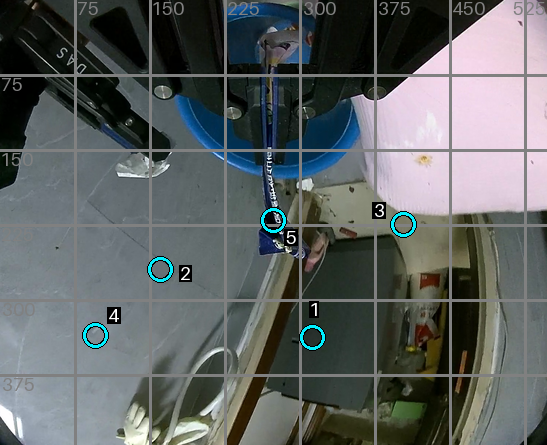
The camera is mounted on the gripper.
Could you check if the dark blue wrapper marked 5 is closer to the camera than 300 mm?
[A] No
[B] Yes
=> [B]
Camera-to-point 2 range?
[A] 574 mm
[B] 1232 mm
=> [A]
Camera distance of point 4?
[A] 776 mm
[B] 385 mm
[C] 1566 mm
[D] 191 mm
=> [B]
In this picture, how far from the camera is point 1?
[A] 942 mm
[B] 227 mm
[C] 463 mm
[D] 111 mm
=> [A]
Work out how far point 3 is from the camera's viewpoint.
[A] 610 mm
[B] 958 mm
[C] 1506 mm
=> [B]
